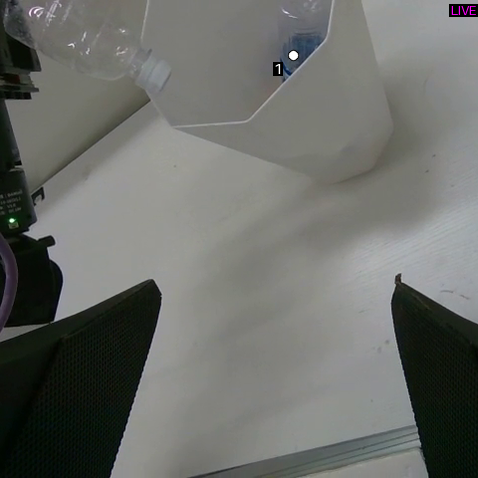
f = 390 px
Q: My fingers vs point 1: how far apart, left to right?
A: 0.6 cm to the right
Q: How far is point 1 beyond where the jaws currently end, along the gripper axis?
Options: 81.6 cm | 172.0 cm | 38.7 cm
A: 38.7 cm
